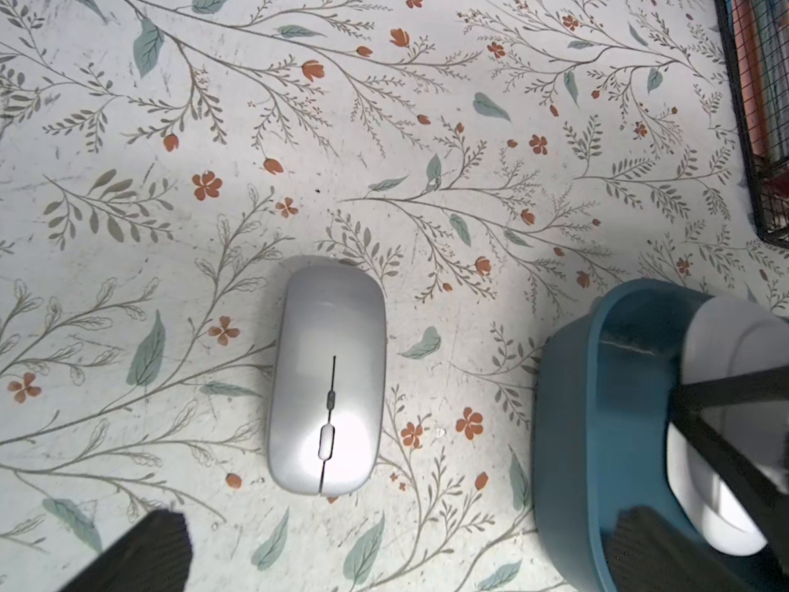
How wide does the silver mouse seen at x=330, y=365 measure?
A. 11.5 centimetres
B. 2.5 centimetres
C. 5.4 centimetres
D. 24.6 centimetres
C

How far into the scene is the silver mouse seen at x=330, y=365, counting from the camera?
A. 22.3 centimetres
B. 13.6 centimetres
A

